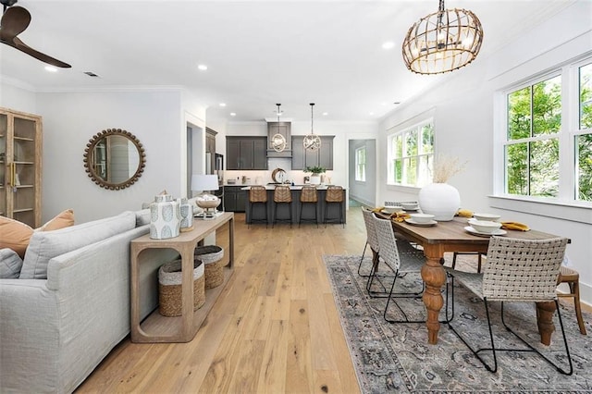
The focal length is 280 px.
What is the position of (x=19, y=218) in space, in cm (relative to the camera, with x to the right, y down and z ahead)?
(-454, 36, 464)

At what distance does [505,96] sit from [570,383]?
10.9ft

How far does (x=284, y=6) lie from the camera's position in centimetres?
271

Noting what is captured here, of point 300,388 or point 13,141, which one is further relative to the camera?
point 13,141

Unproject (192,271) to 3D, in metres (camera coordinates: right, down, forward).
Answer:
(-0.73, 0.53, 2.01)

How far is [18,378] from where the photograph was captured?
1.42m

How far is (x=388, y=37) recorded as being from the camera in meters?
3.30

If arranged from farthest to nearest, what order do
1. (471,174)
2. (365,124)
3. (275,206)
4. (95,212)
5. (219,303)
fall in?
1. (365,124)
2. (275,206)
3. (95,212)
4. (471,174)
5. (219,303)

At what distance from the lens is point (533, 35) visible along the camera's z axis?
3051 mm

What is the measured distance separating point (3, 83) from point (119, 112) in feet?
5.38

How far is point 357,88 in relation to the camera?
17.5ft

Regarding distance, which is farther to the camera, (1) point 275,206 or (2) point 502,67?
(1) point 275,206

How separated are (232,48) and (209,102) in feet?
9.30

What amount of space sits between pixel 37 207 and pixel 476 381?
20.7 ft

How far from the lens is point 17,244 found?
1.63 m

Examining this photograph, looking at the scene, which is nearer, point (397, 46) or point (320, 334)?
point (320, 334)

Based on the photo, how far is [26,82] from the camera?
4.86 metres

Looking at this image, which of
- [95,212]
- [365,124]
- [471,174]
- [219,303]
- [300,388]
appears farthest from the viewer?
[365,124]

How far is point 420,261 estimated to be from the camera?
245 cm

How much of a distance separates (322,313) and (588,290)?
245cm

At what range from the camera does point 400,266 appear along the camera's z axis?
2.32m

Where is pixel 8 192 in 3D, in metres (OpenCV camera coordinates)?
(-4.47, -0.06, 4.39)

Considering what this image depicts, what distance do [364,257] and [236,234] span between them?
2679mm
